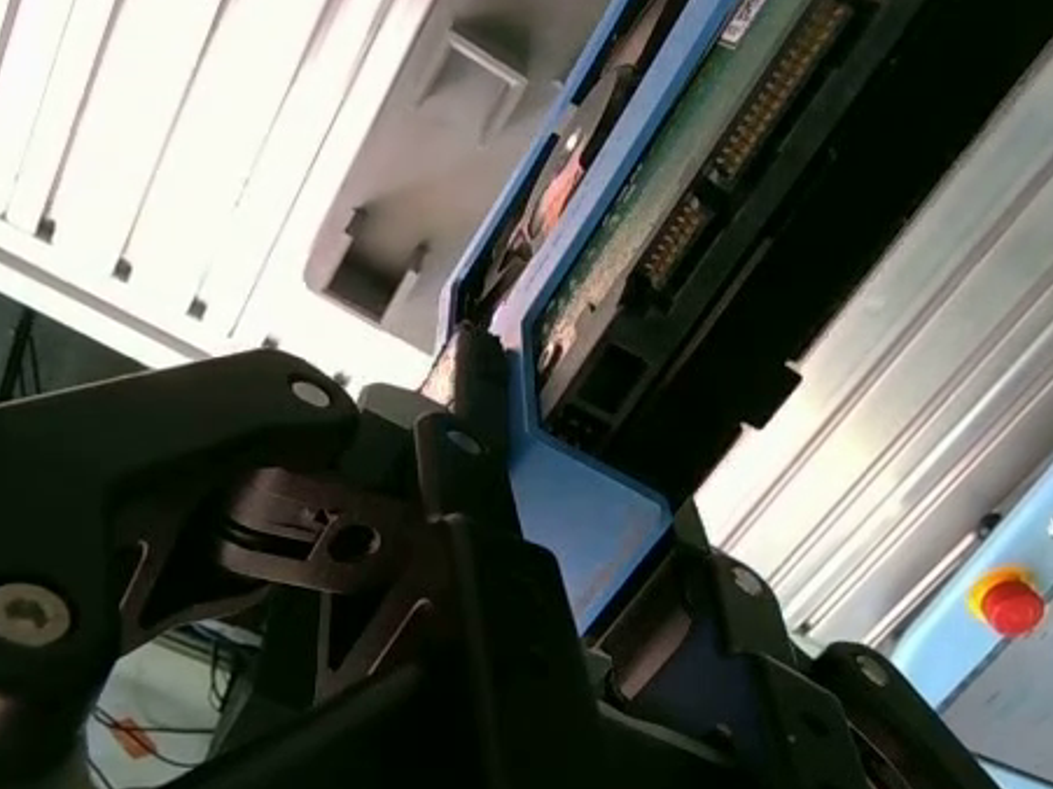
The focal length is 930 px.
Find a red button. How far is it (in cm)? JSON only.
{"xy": [1014, 610], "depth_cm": 48.3}
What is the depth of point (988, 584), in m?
0.496
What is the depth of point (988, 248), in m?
0.445
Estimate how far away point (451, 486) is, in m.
0.106
